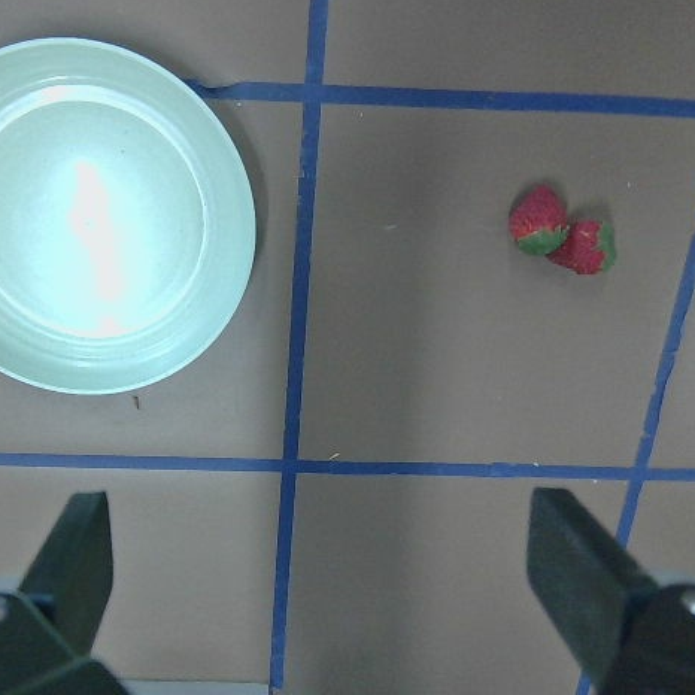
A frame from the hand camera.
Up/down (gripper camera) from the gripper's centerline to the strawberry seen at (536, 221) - Up
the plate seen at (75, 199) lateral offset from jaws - Left: 128mm
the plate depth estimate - 398mm
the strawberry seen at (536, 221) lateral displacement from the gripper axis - Right: 132mm
